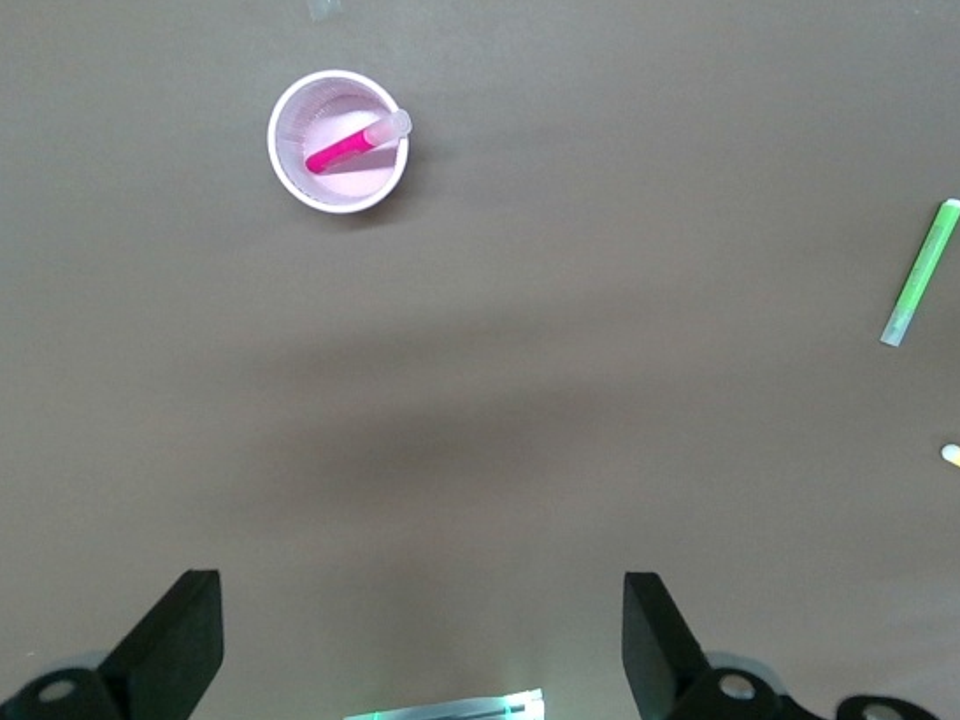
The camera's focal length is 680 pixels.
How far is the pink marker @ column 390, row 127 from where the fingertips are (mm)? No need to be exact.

333mm

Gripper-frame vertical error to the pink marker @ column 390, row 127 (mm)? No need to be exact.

up by 166mm

